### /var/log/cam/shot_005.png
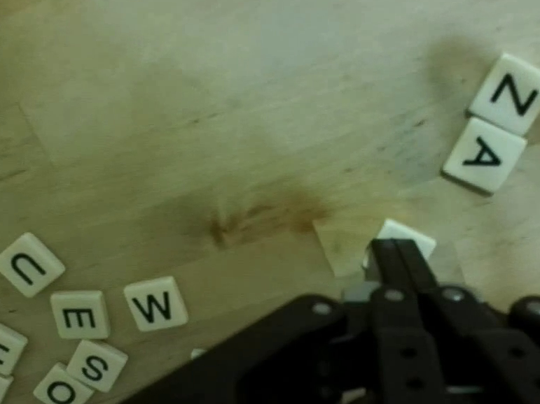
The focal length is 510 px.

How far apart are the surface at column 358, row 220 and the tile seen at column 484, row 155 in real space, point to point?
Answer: 4cm
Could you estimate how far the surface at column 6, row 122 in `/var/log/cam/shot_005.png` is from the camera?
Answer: 17cm
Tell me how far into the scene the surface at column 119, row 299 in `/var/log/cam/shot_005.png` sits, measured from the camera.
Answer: 19cm
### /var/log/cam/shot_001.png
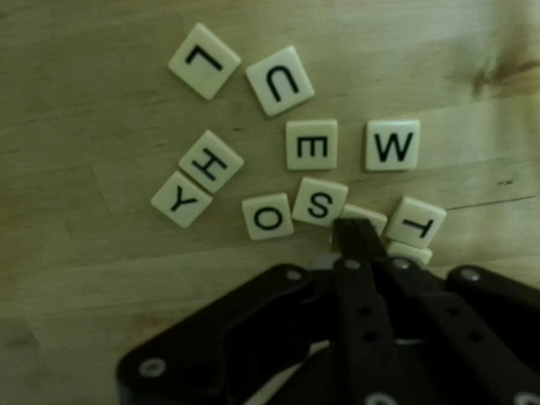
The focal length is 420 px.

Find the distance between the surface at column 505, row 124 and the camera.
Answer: 15cm
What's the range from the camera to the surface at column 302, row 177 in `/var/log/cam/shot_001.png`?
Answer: 17cm
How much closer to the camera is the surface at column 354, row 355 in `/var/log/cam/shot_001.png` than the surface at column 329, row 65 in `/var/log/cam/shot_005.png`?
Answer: 7cm
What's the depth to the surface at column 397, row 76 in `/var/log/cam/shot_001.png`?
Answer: 15cm
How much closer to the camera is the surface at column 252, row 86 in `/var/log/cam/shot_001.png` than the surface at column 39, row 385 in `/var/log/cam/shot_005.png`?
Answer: 6cm
